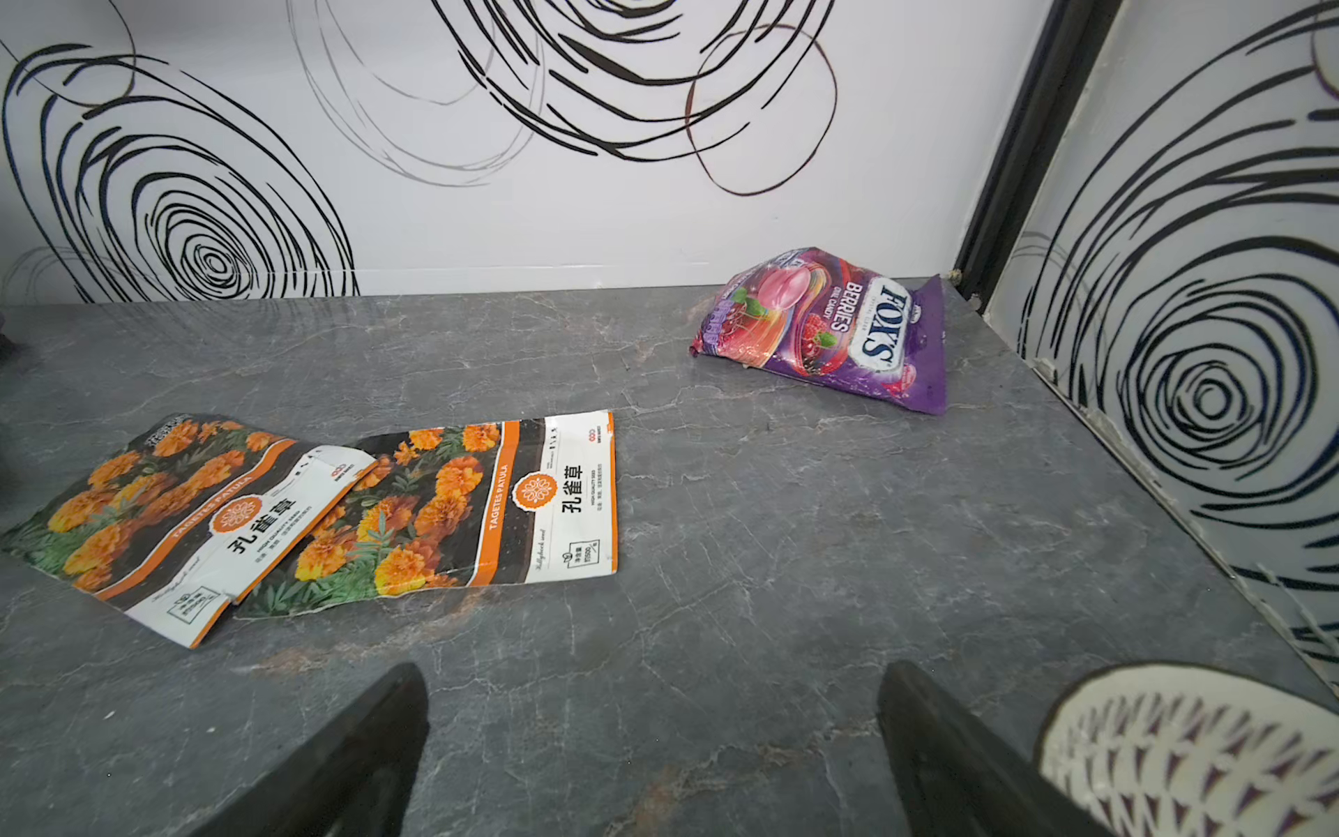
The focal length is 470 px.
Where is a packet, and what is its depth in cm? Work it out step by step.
Location: (816, 321)
Edge pixels: (720, 293), (943, 348)
Size in pixels = √((943 − 720)² + (348 − 293)²) = 230 px
Physical size ≈ 15.7 cm
Distance = focal length × physical size ÷ size in pixels = 470 × 15.7 ÷ 230 = 32.1 cm
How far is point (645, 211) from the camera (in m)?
0.441
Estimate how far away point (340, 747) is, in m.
0.070
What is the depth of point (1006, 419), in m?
0.288
